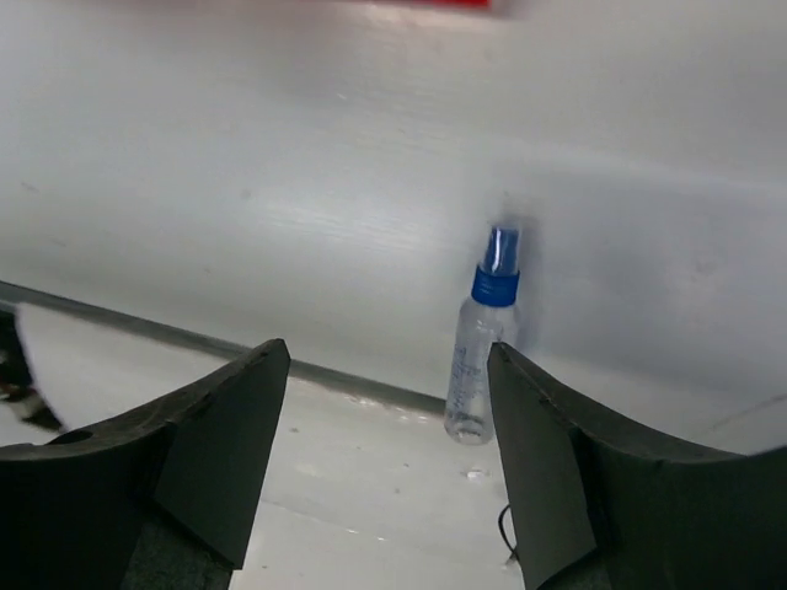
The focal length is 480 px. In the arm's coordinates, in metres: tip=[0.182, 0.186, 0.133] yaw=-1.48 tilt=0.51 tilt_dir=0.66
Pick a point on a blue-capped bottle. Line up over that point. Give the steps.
Blue-capped bottle: pixel (487, 314)
Spot straight below the gripper: (461, 233)
Gap right in the image ≈ 0.017 m
Gap up in the image ≈ -0.046 m
Image right, in the arm's axes = (cos(yaw), sin(yaw)) = (cos(-1.48), sin(-1.48)) = (0.091, -0.996)
Image up, in the arm's axes = (-sin(yaw), cos(yaw)) = (0.996, 0.091)
Move = gap right × image right + gap up × image up = 0.017 × (0.091, -0.996) + (-0.046) × (0.996, 0.091) = (-0.044, -0.021) m
Goal = tip + move = (0.182, 0.186) + (-0.044, -0.021) = (0.138, 0.165) m
Distance to move = √((-0.044)² + (-0.021)²) = 0.049 m
Already lined up (within 0.02 m)? 0.049 ≥ 0.02, so no
